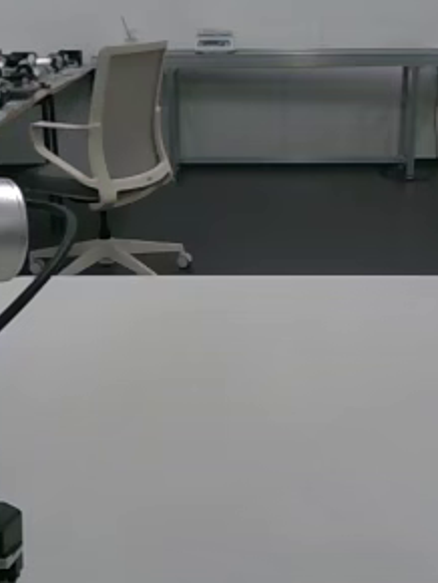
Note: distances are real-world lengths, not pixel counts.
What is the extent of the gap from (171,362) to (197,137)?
4453 millimetres

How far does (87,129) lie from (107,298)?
1911 millimetres

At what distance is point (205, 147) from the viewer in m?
5.260

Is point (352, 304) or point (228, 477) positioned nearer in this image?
point (228, 477)

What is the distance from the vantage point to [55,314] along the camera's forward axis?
1.076m

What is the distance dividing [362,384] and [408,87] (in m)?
4.490

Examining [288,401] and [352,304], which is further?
[352,304]

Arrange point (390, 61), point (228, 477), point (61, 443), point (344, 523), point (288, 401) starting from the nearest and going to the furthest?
1. point (344, 523)
2. point (228, 477)
3. point (61, 443)
4. point (288, 401)
5. point (390, 61)

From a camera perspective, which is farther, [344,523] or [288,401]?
[288,401]

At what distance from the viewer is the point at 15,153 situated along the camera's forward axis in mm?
4786

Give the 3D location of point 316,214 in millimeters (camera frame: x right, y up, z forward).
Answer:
(543, 432, 4372)

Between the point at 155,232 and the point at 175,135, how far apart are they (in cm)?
135.7

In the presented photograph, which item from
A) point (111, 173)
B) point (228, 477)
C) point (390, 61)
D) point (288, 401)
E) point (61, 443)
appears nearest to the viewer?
point (228, 477)

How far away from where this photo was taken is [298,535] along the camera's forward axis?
2.026 ft

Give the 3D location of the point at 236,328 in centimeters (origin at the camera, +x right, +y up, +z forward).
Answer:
(2.2, -4.7, 101.6)

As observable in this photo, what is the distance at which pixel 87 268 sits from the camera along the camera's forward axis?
11.075 feet

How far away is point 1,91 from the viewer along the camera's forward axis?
10.112 feet

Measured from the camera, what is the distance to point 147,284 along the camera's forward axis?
1187 millimetres

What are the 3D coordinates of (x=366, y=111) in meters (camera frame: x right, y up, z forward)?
(0.976, 1.189, 5.157)

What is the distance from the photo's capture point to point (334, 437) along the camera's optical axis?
759mm

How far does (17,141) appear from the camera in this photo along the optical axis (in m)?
4.768

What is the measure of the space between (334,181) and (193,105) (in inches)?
41.25

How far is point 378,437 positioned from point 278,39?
4.578m
